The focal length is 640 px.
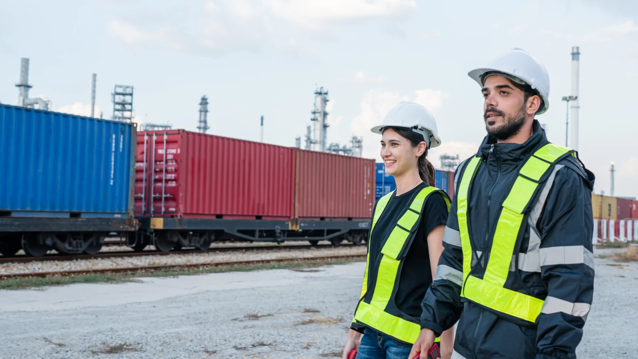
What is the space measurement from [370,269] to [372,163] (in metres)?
21.2

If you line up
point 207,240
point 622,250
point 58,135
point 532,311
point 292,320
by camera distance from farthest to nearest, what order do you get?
point 622,250
point 207,240
point 58,135
point 292,320
point 532,311

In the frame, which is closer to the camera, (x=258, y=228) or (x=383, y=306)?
(x=383, y=306)

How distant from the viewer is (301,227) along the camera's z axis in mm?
20655

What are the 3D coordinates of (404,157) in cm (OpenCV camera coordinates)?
(37, -9, 279)

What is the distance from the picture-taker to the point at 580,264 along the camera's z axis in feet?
6.05

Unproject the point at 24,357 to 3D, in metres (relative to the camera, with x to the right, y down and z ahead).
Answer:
(-2.57, 1.56, 5.74)

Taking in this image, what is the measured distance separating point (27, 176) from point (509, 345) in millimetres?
14077

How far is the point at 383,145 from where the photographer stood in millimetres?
2870

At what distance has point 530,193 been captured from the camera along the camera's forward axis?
1.95 metres

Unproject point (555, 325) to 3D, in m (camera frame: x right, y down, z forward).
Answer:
(0.67, 0.41, 1.78)

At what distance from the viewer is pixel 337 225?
871 inches

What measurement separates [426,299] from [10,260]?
13543 mm

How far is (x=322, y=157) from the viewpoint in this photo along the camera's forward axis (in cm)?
2167

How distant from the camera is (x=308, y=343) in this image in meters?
6.59

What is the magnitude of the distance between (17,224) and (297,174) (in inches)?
348

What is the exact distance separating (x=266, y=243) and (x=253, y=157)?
305 inches

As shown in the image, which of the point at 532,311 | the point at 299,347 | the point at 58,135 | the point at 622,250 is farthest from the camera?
the point at 622,250

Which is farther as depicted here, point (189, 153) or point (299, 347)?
point (189, 153)

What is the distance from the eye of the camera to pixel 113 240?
77.7ft

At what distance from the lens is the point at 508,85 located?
7.18 ft

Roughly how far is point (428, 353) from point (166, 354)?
4.29m

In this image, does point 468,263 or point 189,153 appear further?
point 189,153
